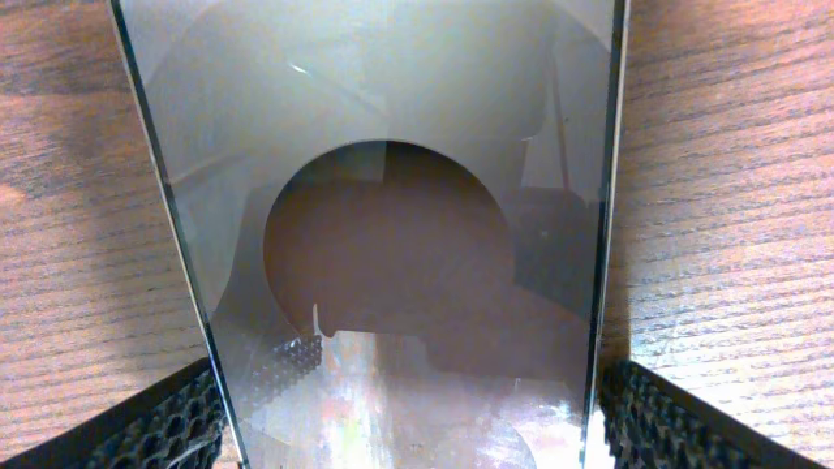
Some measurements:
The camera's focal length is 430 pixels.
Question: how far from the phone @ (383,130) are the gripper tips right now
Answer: It measures 5.6 centimeters.

